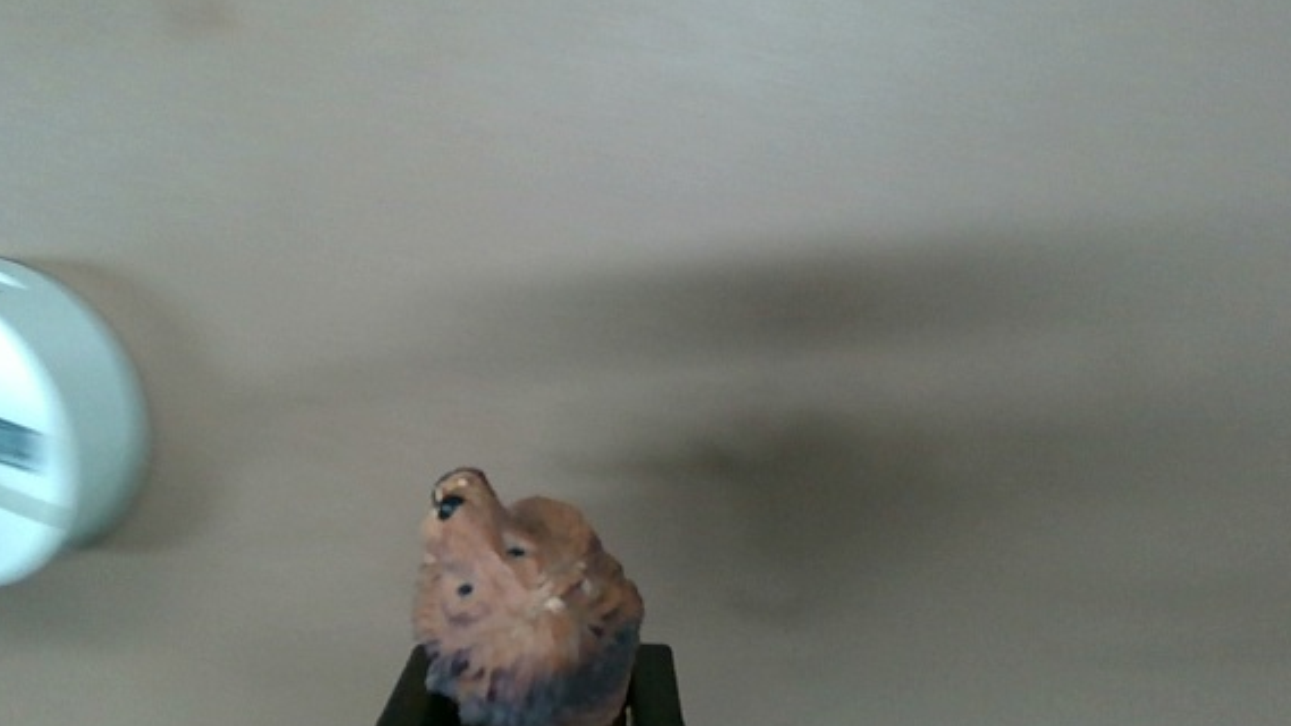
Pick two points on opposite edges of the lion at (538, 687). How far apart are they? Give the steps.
Real size ≈ 3.1 cm
Opposite edges: (427, 678), (624, 695)
Size in pixels = sqrt((624 - 427)^2 + (695 - 678)^2) = 198 px
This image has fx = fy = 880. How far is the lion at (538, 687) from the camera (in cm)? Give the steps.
Depth = focal length * real size / size in pixels = 880 * 3.1 / 198 = 13.8 cm
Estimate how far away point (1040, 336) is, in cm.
26.0
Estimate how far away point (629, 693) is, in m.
0.141
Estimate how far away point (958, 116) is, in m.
0.250
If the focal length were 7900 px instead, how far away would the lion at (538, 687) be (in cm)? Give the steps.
Depth = focal length * real size / size in pixels = 7900 * 3.1 / 198 = 123.7 cm
